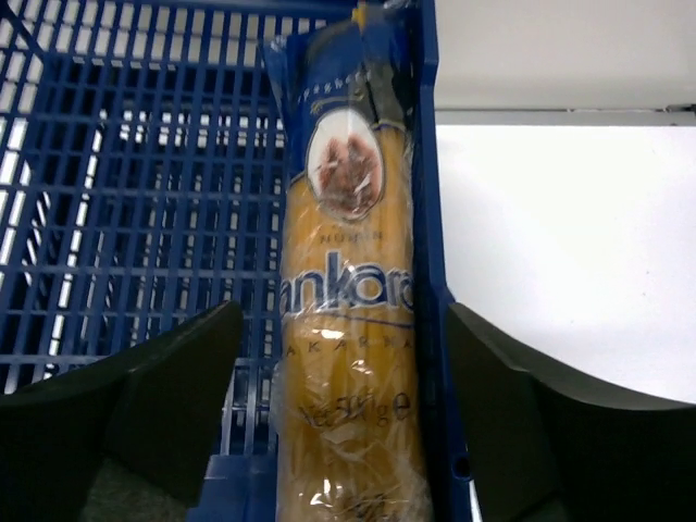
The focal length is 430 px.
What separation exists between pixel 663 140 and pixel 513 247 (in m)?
0.27

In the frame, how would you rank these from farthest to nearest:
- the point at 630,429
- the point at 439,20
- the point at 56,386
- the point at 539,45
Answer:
the point at 539,45, the point at 439,20, the point at 56,386, the point at 630,429

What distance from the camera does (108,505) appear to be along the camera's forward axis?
0.08m

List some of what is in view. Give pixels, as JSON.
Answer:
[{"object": "yellow pasta pack", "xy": [348, 294]}, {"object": "dark blue lattice shelf", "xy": [131, 196]}]

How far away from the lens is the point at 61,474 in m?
0.06

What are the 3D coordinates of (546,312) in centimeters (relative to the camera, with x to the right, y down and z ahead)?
(19.7, 5.7, 44.3)

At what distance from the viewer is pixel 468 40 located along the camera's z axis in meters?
0.42

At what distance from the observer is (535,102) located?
52.6 cm

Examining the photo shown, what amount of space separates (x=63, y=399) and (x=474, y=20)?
0.44 m

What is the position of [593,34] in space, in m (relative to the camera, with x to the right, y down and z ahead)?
(0.237, -0.225, 0.425)

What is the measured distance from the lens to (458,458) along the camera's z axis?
0.14 m

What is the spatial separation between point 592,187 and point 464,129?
0.542 ft

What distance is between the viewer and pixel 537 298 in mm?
448

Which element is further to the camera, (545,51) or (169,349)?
(545,51)

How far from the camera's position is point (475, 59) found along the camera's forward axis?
0.45m

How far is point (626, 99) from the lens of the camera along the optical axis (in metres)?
0.53

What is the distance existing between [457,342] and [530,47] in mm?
420
